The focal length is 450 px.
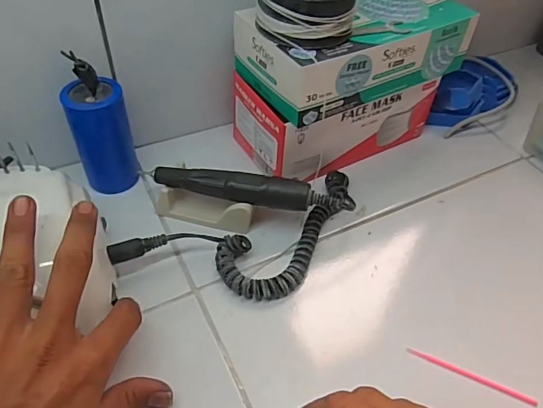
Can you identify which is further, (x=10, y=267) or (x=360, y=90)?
(x=360, y=90)

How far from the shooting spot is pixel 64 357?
0.248 m

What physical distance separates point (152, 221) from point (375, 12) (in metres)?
0.288

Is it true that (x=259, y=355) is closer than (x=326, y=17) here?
No

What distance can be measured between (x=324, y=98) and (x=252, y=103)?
0.081m

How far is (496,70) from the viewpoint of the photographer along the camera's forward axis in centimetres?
56.1

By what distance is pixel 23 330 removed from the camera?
0.250 meters

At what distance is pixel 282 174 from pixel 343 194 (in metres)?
0.062

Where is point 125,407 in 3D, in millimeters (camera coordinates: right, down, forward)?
(-91, 127, 289)

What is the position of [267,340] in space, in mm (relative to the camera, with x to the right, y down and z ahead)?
(-6, 250, 833)

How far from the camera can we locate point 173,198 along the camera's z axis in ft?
1.399

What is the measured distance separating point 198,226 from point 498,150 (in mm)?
361

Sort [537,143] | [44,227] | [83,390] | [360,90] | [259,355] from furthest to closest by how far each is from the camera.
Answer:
[259,355], [537,143], [360,90], [44,227], [83,390]

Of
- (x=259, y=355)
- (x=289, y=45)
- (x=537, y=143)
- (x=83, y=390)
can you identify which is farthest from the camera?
(x=259, y=355)

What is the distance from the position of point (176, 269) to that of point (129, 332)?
0.099 meters

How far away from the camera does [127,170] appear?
0.435 metres

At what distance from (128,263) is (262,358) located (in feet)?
1.675

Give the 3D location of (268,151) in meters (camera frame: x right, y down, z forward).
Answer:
(-0.002, -0.051, 0.435)

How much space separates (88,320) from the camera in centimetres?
31.0

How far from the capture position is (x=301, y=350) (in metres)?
0.843

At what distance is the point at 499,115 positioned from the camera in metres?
0.551

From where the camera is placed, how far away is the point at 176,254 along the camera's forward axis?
40.0cm

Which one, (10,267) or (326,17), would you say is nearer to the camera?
(10,267)
